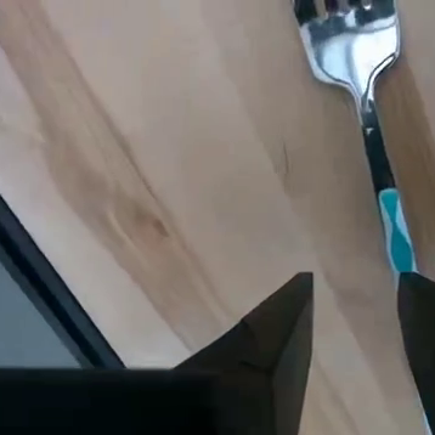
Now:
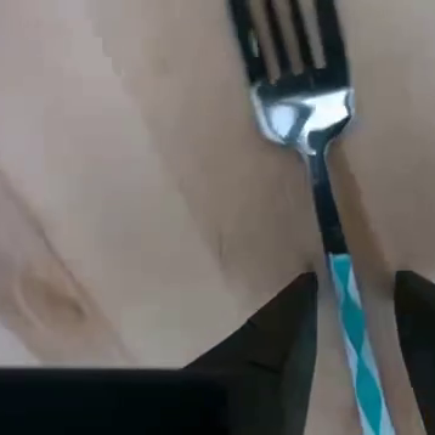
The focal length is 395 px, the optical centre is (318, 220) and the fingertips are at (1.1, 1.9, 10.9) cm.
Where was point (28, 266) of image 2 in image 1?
[118, 186]
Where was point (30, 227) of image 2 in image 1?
[120, 148]
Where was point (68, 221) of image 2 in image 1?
[153, 145]
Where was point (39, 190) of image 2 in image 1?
[130, 116]
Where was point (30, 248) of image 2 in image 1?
[120, 168]
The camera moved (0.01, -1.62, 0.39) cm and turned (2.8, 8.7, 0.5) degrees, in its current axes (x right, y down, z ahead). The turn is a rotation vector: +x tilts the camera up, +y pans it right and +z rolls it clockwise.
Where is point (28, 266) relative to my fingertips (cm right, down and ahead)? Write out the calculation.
Same point in image 1: (118, 186)
Lens distortion: small
Without the rotation = (118, 186) rotated by (-2.8, -8.7, -0.5) degrees = (36, 205)
Parallax in y = 205 - 266 = -61 px
Pixels from centre = 205 - 220 = -15 px
Depth = (focal length * move down - pixels from centre * move ahead) / parallax = (395 * (-1.62) - (-15) * 0.39) / (-61) = (-639.9 - (-5.85)) / (-61) = -634.05 / (-61) = 10.4 cm
Right of the camera = (x - centre x) * depth / focal length = (28 - 318) * 10.4 / 395 = -7.6 cm
Down from the camera = (y - centre y) * depth / focal length = (266 - 220) * 10.4 / 395 = 1.2 cm
From the fingertips = (right, down, depth) - fingertips = (-7.6, 1.2, 10.4) - (1.1, 1.9, 10.9) = (-8.7, -0.7, -0.5) cm
Would the fingertips close on that exact spot? no
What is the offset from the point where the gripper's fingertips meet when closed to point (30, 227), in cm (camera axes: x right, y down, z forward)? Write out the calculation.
Same point in image 1: (120, 148)
Lens distortion: small
Without the rotation = (120, 148) rotated by (-2.8, -8.7, -0.5) degrees = (40, 164)
Parallax in y = 164 - 227 = -63 px
Pixels from centre = 164 - 220 = -56 px
Depth = (focal length * move down - pixels from centre * move ahead) / parallax = (395 * (-1.62) - (-56) * 0.39) / (-63) = (-639.9 - (-21.84)) / (-63) = -618.06 / (-63) = 9.8 cm
Right of the camera = (x - centre x) * depth / focal length = (30 - 318) * 9.8 / 395 = -7.1 cm
Down from the camera = (y - centre y) * depth / focal length = (227 - 220) * 9.8 / 395 = 0.2 cm
From the fingertips = (right, down, depth) - fingertips = (-7.1, 0.2, 9.8) - (1.1, 1.9, 10.9) = (-8.2, -1.7, -1.1) cm
Would the fingertips close on that exact spot? no
